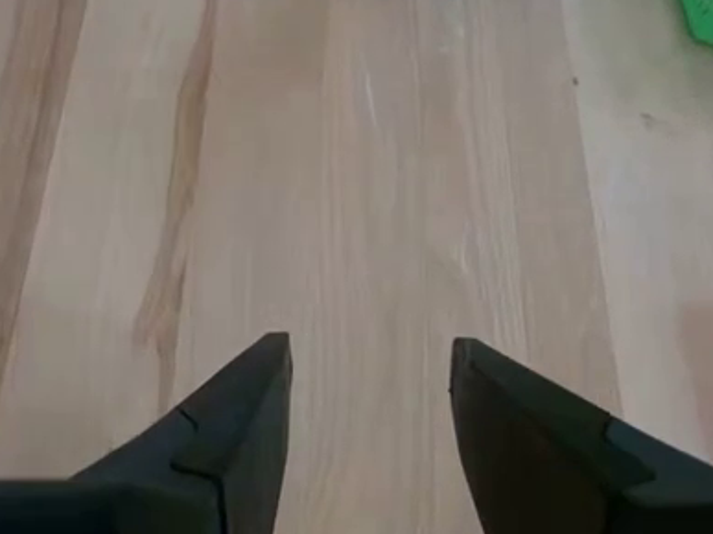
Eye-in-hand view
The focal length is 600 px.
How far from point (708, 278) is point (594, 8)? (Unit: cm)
Roughly 16.4 centimeters.
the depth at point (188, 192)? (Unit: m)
Roughly 0.204 meters.
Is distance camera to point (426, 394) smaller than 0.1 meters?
No.
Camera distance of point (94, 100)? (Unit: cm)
Roughly 19.9 centimeters.
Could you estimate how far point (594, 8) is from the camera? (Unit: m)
Roughly 0.348 meters.
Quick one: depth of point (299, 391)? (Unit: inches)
Roughly 7.8 inches.
